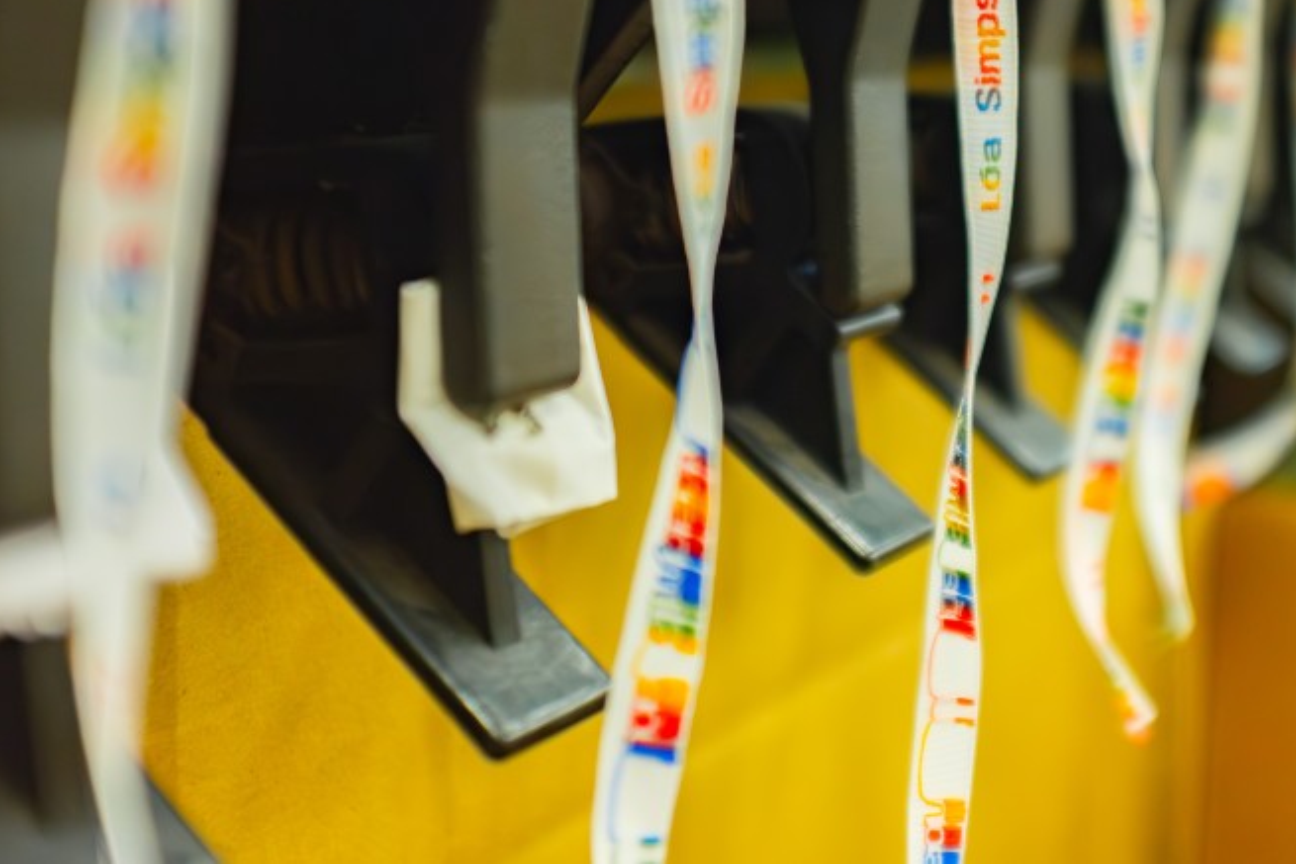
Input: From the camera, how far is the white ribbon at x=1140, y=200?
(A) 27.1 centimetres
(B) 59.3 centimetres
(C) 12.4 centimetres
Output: (B)
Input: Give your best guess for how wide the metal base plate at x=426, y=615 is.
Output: 2.4 centimetres
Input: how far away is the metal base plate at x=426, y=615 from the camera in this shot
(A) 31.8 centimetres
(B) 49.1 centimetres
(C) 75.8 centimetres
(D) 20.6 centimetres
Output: (B)
